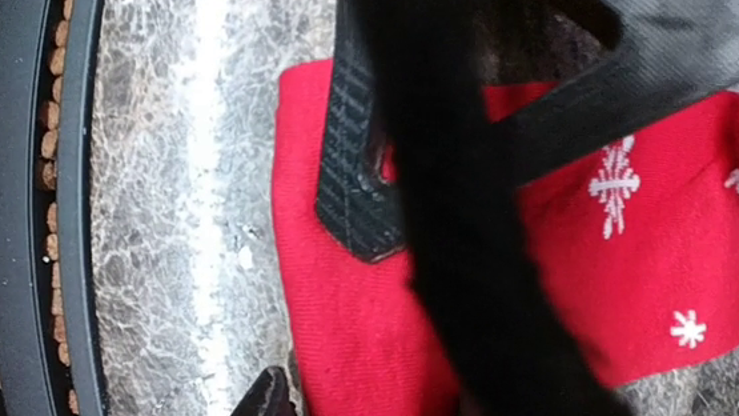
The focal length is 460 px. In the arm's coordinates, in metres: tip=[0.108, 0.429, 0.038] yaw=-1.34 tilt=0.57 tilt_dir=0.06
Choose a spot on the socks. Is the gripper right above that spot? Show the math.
Socks: pixel (360, 350)
Going straight down, the gripper lands at: (371, 370)
Gap right in the image ≈ -0.002 m
Gap up in the image ≈ 0.005 m
Image right, in the arm's axes = (cos(yaw), sin(yaw)) = (cos(-1.34), sin(-1.34)) = (0.229, -0.973)
Image up, in the arm's axes = (-sin(yaw), cos(yaw)) = (0.973, 0.229)
Move = gap right × image right + gap up × image up = -0.002 × (0.229, -0.973) + 0.005 × (0.973, 0.229) = (0.004, 0.003) m
New position = tip + move = (0.108, 0.429) + (0.004, 0.003) = (0.112, 0.432) m
Distance to move = √(0.004² + 0.003²) = 0.005 m
Lined up (within 0.02 m)? 0.005 < 0.02, so yes
